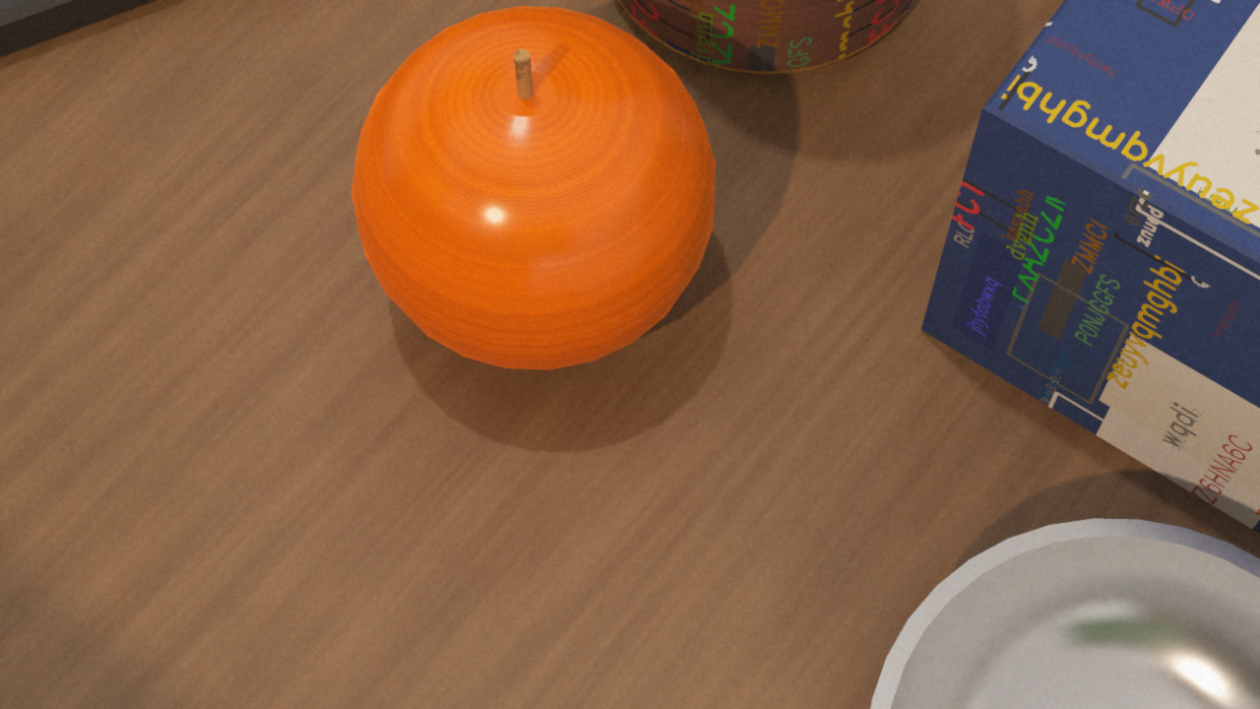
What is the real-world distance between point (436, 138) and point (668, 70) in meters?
0.04

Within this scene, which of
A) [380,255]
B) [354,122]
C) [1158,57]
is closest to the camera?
[1158,57]

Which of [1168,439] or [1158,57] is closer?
[1158,57]

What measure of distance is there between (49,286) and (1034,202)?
180 mm

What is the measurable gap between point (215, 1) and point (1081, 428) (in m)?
0.19

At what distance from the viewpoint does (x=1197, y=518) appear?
32.7cm

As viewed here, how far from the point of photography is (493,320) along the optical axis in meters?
0.30

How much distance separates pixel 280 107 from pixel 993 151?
0.15m

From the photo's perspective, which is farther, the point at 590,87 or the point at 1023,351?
the point at 1023,351

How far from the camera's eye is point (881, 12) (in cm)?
36.1

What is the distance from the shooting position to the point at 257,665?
31.7 cm

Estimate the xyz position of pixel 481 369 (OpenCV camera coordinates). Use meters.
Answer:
(-0.027, 0.003, 0.342)

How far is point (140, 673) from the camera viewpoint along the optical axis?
316 mm

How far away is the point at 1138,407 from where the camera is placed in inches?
12.51

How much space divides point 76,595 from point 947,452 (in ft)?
0.50

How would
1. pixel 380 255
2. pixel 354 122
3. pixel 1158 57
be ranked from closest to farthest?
pixel 1158 57 < pixel 380 255 < pixel 354 122

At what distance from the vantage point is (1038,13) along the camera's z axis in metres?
0.38

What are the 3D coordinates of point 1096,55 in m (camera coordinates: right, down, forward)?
(0.070, -0.045, 0.284)

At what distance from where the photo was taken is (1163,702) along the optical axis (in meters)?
0.31

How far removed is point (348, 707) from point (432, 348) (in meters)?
0.07

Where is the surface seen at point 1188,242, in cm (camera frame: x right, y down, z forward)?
(8.1, -1.6, 27.5)

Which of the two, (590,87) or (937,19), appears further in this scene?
(937,19)

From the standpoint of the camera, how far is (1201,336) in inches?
11.44
